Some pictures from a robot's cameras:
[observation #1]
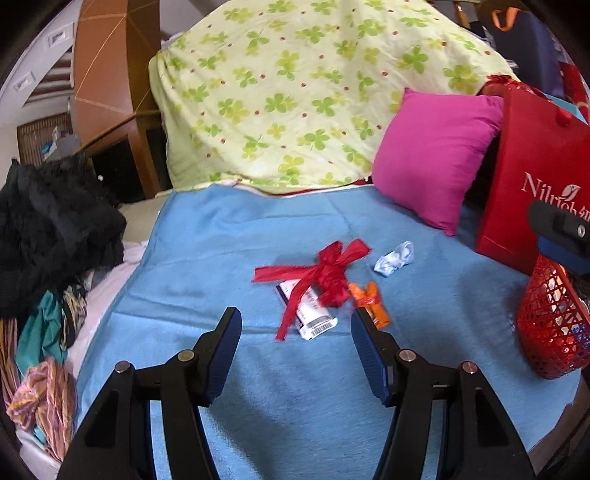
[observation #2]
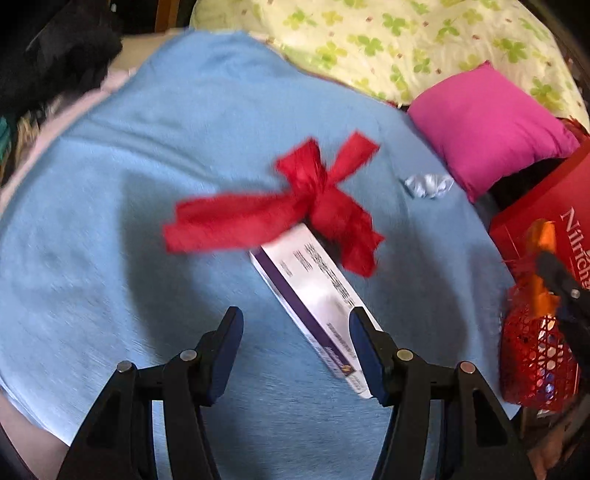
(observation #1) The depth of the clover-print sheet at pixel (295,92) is 76.0 centimetres.
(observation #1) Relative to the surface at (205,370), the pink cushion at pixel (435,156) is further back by 30.7 centimetres.
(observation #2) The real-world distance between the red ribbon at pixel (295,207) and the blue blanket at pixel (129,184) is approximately 15.1 centimetres.
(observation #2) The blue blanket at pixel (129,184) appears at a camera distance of 15.6 centimetres.
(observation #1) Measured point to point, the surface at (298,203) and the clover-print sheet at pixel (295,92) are 53.8 centimetres apart.
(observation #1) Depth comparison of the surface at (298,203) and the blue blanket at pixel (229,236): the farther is the surface at (298,203).
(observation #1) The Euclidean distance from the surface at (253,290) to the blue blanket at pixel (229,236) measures 21.6 centimetres.
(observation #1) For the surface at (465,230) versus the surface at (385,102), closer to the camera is the surface at (465,230).
